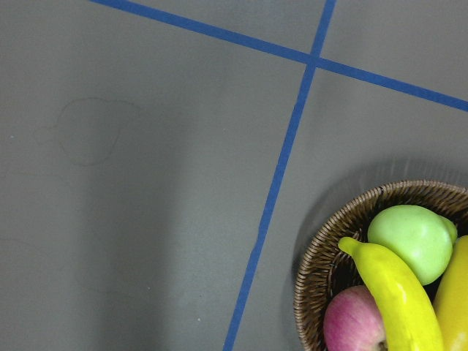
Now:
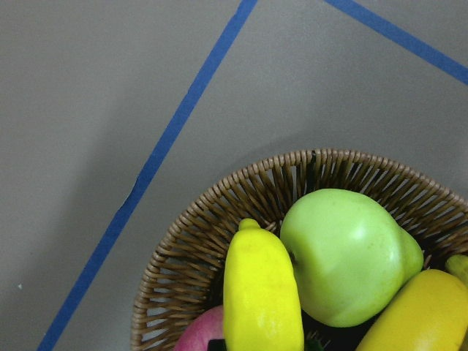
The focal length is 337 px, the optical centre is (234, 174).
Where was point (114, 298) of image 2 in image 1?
[264, 308]
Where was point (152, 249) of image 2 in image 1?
[280, 270]
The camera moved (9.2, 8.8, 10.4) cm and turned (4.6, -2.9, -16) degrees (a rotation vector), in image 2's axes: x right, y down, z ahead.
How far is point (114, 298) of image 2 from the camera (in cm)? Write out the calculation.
In image 1: (264, 308)
Lens distortion: small
With the camera's turn undone = (264, 308) rotated by (-4.6, 2.9, 16) degrees = (239, 346)
Disparity in x = 239 - 114 = 125 px
Pixels from centre = 239 - 234 = 5 px
Depth = (focal length * move right - pixels from centre * move ahead) / disparity = (337 * 9.2 - 5 * 10.4) / 125 = (3100.4 - 52) / 125 = 3048.4 / 125 = 24.4 cm
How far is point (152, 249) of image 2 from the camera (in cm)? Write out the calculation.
In image 1: (280, 270)
Lens distortion: small
With the camera's turn undone = (280, 270) rotated by (-4.6, 2.9, 16) degrees = (266, 312)
Disparity in x = 266 - 152 = 114 px
Pixels from centre = 266 - 234 = 32 px
Depth = (focal length * move right - pixels from centre * move ahead) / disparity = (337 * 9.2 - 32 * 10.4) / 114 = (3100.4 - 332.8) / 114 = 2767.6 / 114 = 24.3 cm
